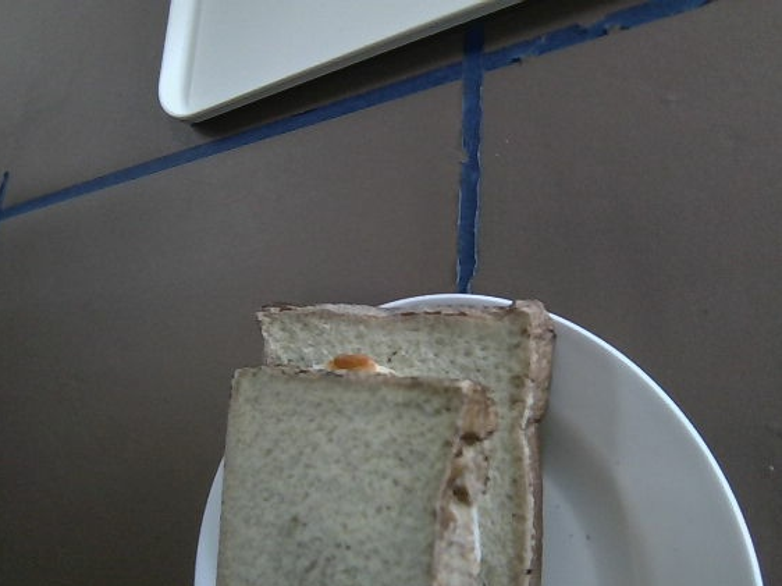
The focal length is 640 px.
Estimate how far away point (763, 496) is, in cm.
19.4
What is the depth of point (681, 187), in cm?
22.9
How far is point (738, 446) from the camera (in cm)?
20.0
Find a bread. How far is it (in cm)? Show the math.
Position in the image: (355, 472)
Endpoints: (223, 515), (475, 533)
Size in the image = √((475 - 223)² + (533 - 515)²) = 253 px
True size ≈ 6.3 cm
Depth = focal length × true size / size in the image = 640 × 6.3 / 253 = 15.9 cm
